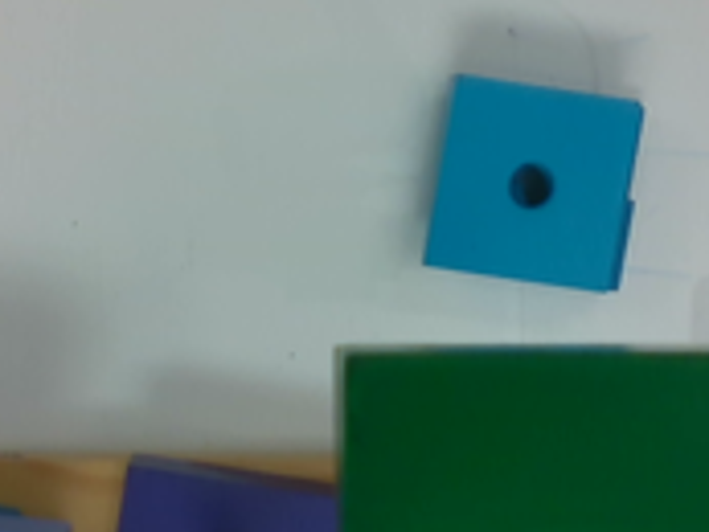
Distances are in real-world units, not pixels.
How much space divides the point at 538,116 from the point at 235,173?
0.115 m

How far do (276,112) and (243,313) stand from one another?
0.254ft

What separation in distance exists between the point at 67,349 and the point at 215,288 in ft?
0.200

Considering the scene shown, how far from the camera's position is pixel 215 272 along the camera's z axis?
47.7 cm

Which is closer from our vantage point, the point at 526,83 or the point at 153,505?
the point at 153,505

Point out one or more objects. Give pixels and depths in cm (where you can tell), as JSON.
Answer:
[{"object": "green block", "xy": [633, 521]}, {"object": "wooden peg board", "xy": [88, 484], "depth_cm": 46.0}]

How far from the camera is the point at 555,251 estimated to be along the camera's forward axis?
1.515ft

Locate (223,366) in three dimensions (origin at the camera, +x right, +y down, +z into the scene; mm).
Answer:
(-50, 39, 480)

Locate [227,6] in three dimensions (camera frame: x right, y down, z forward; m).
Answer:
(-0.048, -0.098, 0.473)

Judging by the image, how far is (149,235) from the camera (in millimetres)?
475

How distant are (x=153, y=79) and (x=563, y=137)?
0.154 meters

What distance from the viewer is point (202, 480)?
0.447 meters

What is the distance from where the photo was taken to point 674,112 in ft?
1.600

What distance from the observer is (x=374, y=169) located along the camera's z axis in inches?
18.88

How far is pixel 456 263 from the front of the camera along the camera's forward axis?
46.0cm

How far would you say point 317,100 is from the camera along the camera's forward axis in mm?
477
